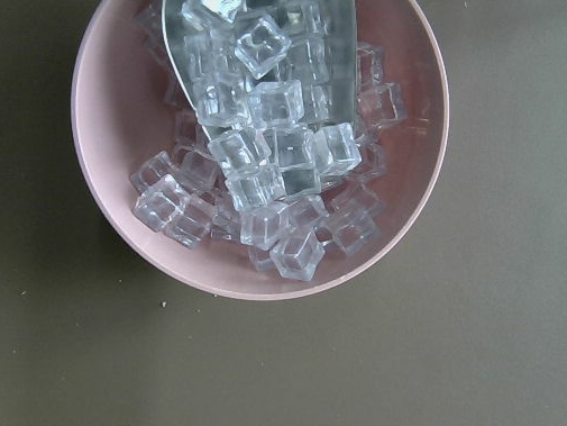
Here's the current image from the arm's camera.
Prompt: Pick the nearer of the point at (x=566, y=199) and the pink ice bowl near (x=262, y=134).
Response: the pink ice bowl near (x=262, y=134)

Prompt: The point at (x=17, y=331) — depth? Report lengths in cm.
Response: about 36.8 centimetres

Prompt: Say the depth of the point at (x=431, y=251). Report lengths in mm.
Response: about 385 millimetres

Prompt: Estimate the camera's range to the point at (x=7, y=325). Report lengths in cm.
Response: about 36.7 centimetres

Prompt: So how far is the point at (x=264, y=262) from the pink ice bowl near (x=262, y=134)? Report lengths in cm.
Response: about 7.9 centimetres

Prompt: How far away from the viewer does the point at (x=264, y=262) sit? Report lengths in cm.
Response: about 31.3 centimetres

